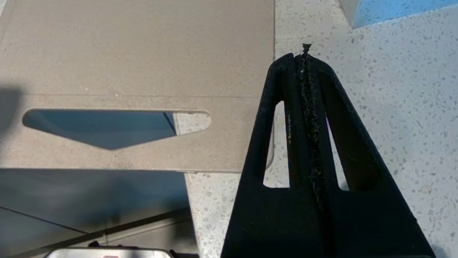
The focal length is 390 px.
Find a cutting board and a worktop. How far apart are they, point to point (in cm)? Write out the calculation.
Cutting board: at (138, 13), depth ~ 36.0 cm
Worktop: at (420, 135), depth ~ 30.5 cm
Gap in the image plane ~ 26.0 cm
Depth gap = 36.0 - 30.5 = 5.5 cm
Straight-line distance = sqrt(gap in the image plane**2 + depth gap**2) = sqrt(26.0**2 + 5.5**2) = 26.6 cm
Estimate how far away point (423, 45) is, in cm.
34.5
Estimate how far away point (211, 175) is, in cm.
29.4
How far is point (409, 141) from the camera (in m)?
0.303
